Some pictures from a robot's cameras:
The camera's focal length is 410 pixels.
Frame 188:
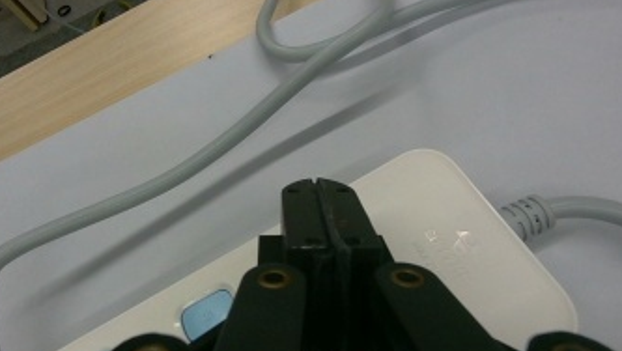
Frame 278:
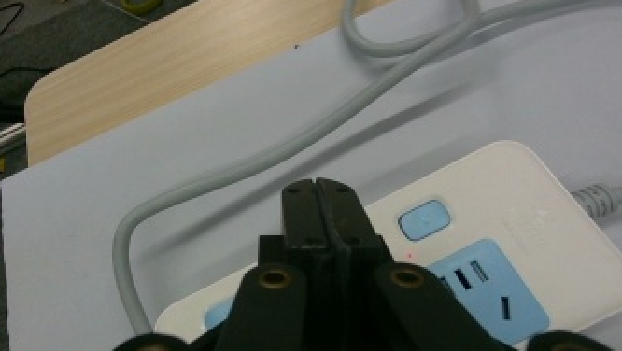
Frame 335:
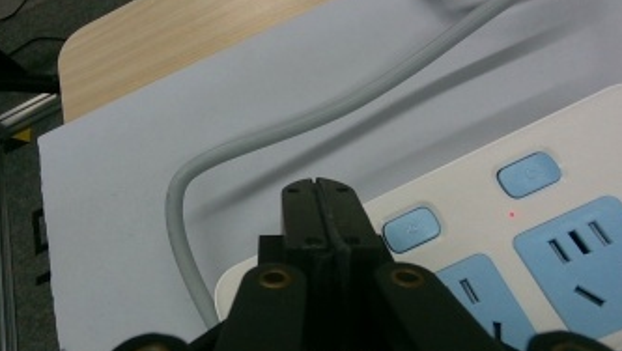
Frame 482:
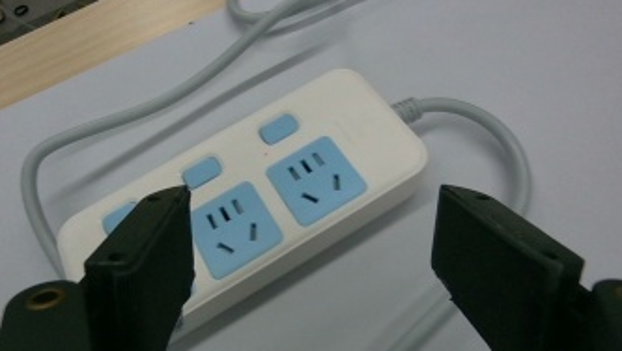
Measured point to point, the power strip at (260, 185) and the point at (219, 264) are 4 cm apart.
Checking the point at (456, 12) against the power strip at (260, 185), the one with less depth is the power strip at (260, 185).
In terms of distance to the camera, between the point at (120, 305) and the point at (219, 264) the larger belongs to the point at (219, 264).
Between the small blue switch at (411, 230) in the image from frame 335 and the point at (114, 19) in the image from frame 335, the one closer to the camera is the small blue switch at (411, 230) in the image from frame 335.
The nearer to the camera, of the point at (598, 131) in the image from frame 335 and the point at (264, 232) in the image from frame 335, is the point at (598, 131) in the image from frame 335.
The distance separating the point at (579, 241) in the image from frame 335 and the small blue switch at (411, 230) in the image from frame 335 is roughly 5 cm.
